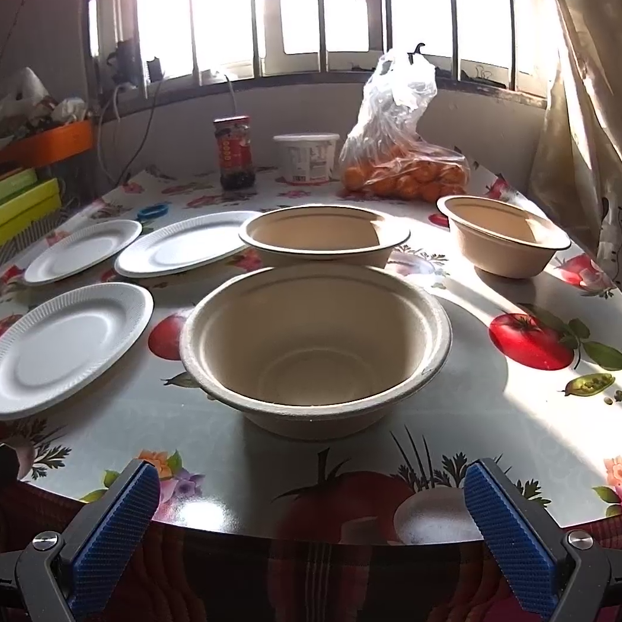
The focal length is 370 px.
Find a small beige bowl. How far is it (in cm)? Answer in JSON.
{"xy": [308, 348], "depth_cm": 22.6}
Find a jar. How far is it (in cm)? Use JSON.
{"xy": [232, 131], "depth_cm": 52.8}
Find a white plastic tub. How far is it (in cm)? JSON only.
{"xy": [308, 155], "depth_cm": 55.2}
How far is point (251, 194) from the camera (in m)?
0.552
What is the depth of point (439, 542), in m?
0.122
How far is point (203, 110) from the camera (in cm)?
64.3
